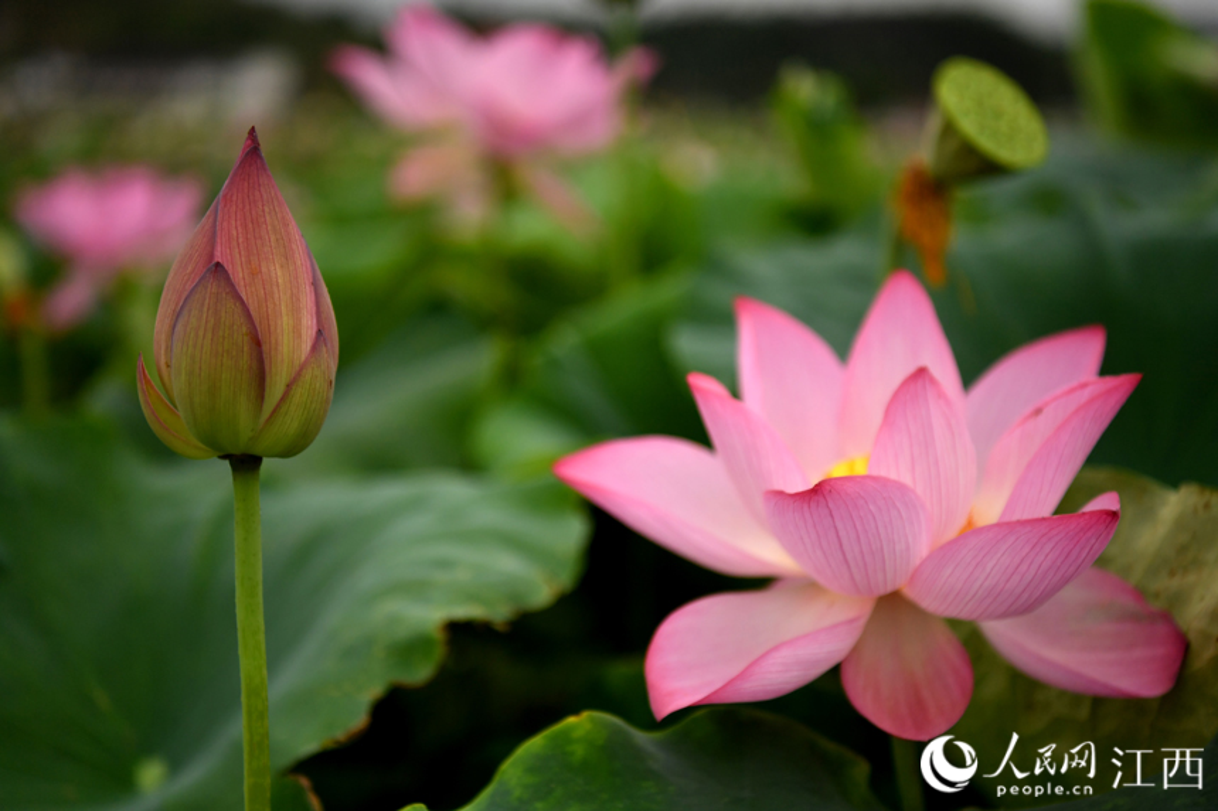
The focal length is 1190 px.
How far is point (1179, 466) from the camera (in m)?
0.590
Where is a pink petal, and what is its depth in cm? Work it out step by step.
Position in the image: (676, 501)
Opposite edges: (582, 450), (800, 572)
Size in the image = √((800 − 582)² + (572 − 450)²) = 250 px
True size ≈ 9.7 cm
Distance from the camera = focal length × true size / size in the image = 1190 × 9.7 / 250 = 46.2 cm
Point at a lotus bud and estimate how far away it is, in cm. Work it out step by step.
Position in the image: (242, 330)
Opposite edges: (231, 455), (257, 135)
Size in the image = √((257 − 231)² + (455 − 135)²) = 321 px
True size ≈ 9.9 cm
Distance from the camera = focal length × true size / size in the image = 1190 × 9.9 / 321 = 36.7 cm
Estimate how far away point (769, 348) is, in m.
0.498
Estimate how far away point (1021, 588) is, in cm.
38.6
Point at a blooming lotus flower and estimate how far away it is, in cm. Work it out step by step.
Position in the image: (887, 522)
Opposite edges: (555, 472), (1171, 620)
Size in the image = √((1171 − 555)² + (620 − 472)²) = 634 px
True size ≈ 22.5 cm
Distance from the camera = focal length × true size / size in the image = 1190 × 22.5 / 634 = 42.2 cm
